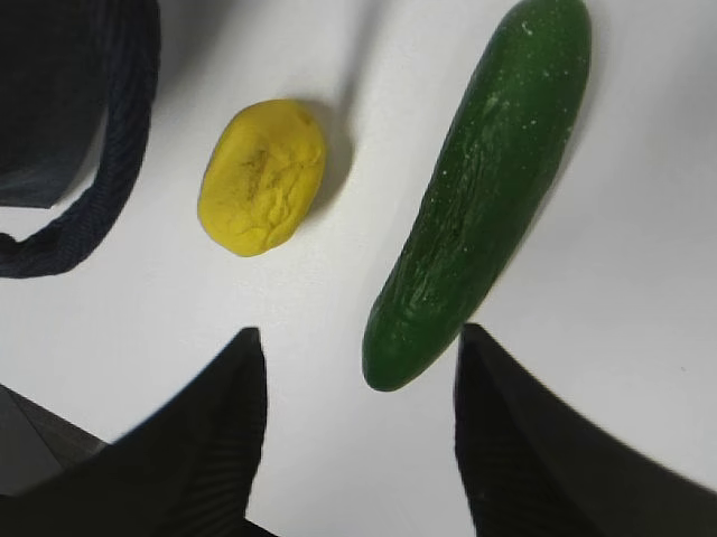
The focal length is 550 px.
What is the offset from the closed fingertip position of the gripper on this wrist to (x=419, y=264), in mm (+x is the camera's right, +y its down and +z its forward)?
(23, -19, 82)

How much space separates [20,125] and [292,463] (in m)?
0.21

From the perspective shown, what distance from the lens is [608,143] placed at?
21.3cm

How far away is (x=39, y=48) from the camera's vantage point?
0.20m

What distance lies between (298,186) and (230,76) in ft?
0.23

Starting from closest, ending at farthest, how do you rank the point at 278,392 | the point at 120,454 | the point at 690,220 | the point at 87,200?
the point at 120,454 < the point at 87,200 < the point at 690,220 < the point at 278,392

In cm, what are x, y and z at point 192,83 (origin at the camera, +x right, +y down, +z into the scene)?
(-7.7, -7.5, 25.1)

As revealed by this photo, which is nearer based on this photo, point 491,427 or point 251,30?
point 491,427

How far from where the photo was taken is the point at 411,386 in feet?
0.88

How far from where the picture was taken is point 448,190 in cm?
19.3

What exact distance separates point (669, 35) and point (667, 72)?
0.01 m

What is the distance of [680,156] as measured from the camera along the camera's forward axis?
20.8 cm

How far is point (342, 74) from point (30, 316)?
0.765ft

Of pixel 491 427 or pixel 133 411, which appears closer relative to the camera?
pixel 491 427

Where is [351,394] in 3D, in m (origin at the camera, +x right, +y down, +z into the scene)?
(-0.005, 0.074, 0.280)

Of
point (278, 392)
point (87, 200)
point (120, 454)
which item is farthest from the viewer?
point (278, 392)

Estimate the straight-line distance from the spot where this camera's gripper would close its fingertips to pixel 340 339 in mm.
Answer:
151

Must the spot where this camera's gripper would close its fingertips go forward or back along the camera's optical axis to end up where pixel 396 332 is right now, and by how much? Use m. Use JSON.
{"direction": "forward", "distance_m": 0.094}

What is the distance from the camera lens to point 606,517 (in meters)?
0.06

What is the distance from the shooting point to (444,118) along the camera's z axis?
0.740 feet

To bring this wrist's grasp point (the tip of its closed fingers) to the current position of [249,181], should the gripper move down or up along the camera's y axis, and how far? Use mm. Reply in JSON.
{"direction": "up", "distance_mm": 51}

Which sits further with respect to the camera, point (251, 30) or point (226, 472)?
point (251, 30)

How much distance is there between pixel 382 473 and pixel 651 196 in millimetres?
187

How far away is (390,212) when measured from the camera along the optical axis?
0.799 feet

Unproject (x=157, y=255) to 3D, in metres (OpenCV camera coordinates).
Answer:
(-0.105, 0.004, 0.284)

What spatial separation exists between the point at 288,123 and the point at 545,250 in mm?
117

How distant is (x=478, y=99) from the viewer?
0.18 metres
